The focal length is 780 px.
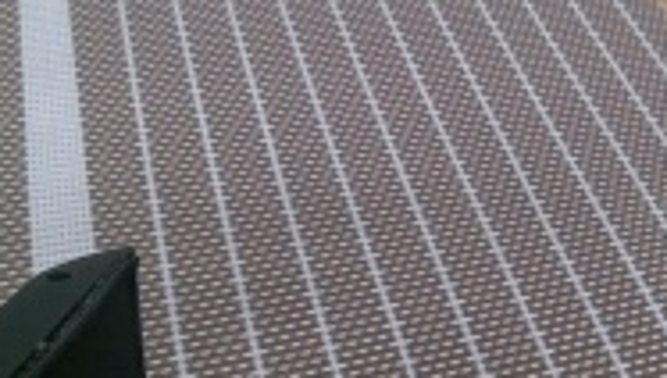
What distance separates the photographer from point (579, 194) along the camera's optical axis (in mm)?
165

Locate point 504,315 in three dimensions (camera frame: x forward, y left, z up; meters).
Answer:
(0.144, -0.032, -0.024)

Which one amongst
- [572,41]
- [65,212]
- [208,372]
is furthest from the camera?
[572,41]

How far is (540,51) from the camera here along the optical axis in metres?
0.194

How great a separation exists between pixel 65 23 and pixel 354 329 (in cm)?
10.5

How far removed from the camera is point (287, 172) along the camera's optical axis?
0.535 ft

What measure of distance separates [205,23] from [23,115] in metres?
0.048

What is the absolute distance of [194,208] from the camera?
0.155m

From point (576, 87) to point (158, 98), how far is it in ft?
0.321

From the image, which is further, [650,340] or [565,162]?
[565,162]

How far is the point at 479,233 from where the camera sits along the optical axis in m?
0.156

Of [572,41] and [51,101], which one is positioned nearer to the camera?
[51,101]

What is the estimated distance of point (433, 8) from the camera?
0.202 metres

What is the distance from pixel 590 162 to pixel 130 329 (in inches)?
4.53

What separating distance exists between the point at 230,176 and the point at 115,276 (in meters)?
0.073

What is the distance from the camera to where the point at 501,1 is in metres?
0.206

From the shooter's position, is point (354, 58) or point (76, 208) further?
point (354, 58)

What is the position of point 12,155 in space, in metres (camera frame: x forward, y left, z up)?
(0.161, 0.065, 0.007)

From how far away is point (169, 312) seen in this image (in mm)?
140

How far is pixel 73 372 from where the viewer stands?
7.7 cm

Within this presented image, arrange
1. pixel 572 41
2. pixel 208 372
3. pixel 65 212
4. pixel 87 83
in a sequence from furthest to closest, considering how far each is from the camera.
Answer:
pixel 572 41, pixel 87 83, pixel 65 212, pixel 208 372

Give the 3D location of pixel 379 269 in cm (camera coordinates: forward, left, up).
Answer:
(14.9, -0.9, -1.6)

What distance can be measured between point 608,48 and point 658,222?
0.056 metres
